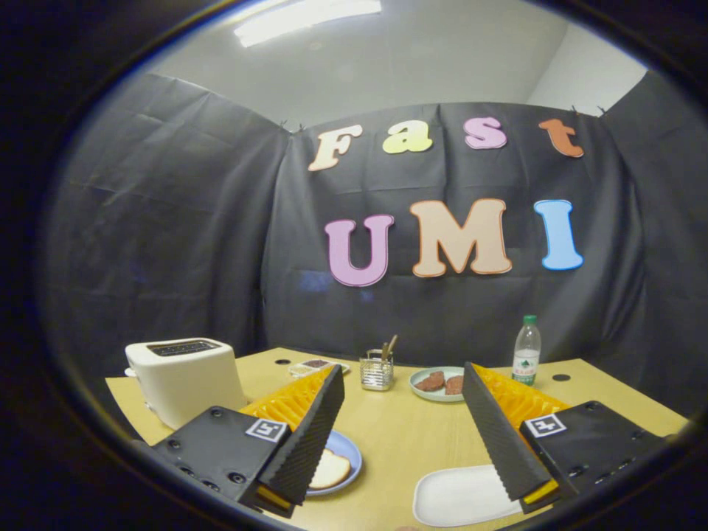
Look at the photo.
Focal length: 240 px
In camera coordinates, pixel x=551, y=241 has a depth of 69.1 cm.
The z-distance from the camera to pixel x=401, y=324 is 91.9 cm.
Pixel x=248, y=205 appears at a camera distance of 112.4 cm.
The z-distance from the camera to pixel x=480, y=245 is 82.9 cm.
